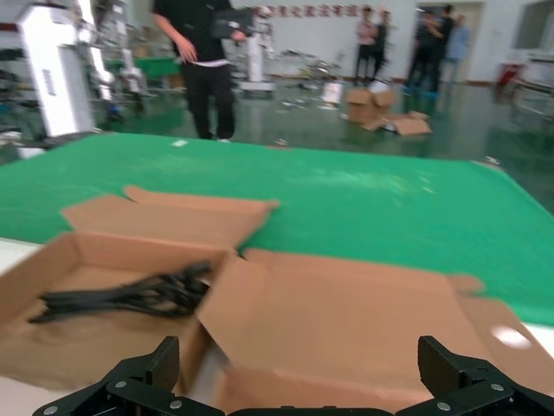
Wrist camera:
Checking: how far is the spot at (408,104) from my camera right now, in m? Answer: approx. 4.991 m
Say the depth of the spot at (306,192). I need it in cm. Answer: approx. 69.8 cm
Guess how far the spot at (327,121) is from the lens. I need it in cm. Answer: approx. 417.6 cm
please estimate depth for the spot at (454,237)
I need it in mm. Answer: approx. 544 mm
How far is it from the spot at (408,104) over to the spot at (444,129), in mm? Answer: approx. 1348 mm
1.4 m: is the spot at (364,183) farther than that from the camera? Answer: no
